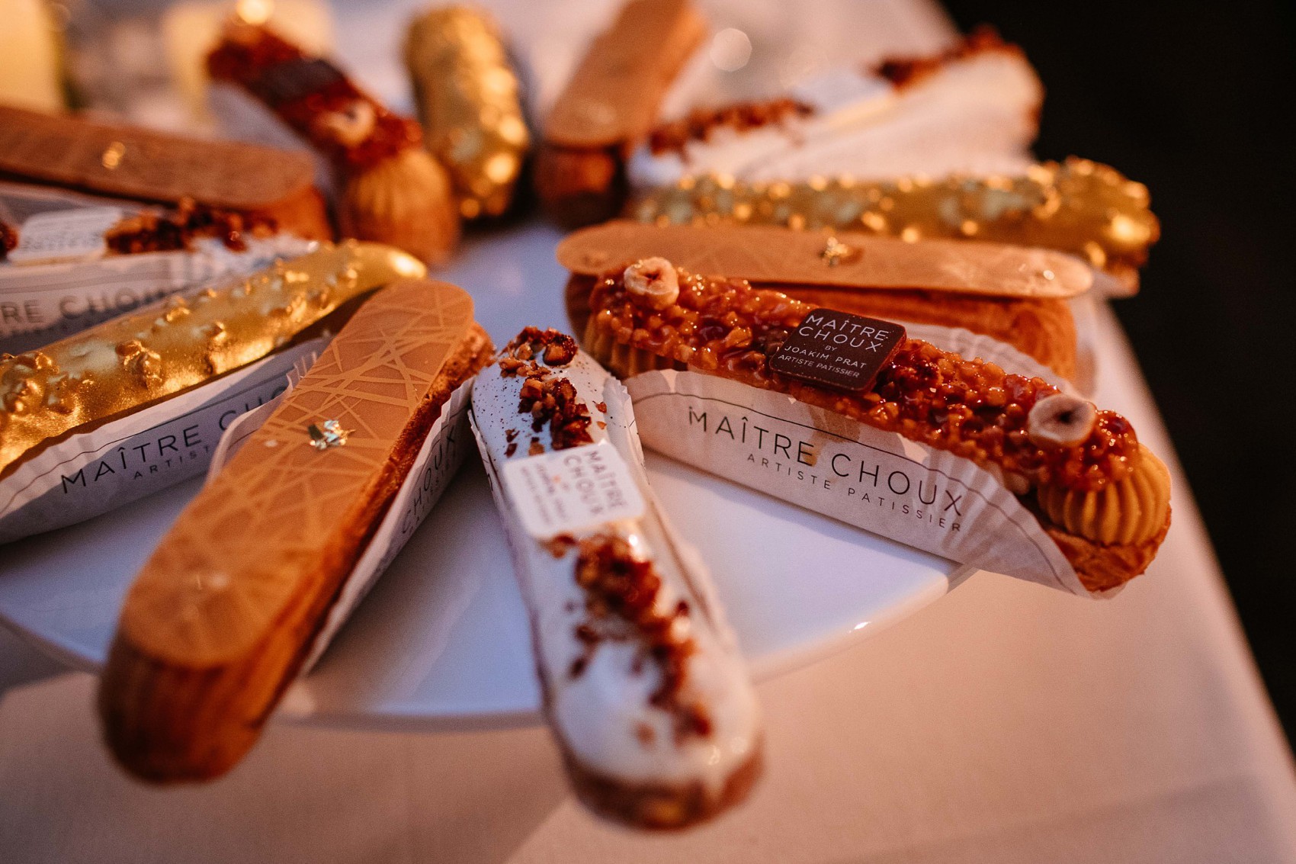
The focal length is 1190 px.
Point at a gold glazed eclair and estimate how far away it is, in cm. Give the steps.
Location: (911, 403)
Opposite edges: (600, 284), (1166, 512)
Size in pixels = sqrt((1166 - 600)**2 + (512 - 284)**2) = 610 px
True size ~ 13.0 cm
Distance = focal length * true size / size in pixels = 1190 * 13.0 / 610 = 25.4 cm
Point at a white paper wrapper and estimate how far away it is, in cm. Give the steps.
Location: (855, 466)
Opposite edges: (630, 392), (1089, 595)
Size in pixels = sqrt((1089 - 630)**2 + (595 - 392)**2) = 502 px
True size ~ 11.1 cm
Distance = focal length * true size / size in pixels = 1190 * 11.1 / 502 = 26.3 cm
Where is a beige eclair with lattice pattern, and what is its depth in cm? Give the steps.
Location: (277, 537)
Opposite edges: (126, 767), (444, 284)
Size in pixels = sqrt((444 - 126)**2 + (767 - 284)**2) = 578 px
True size ~ 11.3 cm
Distance = focal length * true size / size in pixels = 1190 * 11.3 / 578 = 23.3 cm
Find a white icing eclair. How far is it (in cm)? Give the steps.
Location: (612, 597)
Opposite edges: (518, 336), (694, 819)
Size in pixels = sqrt((694 - 518)**2 + (819 - 336)**2) = 514 px
True size ~ 9.6 cm
Distance = focal length * true size / size in pixels = 1190 * 9.6 / 514 = 22.2 cm
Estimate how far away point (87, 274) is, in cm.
30.8
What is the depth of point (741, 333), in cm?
27.2
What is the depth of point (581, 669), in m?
0.214
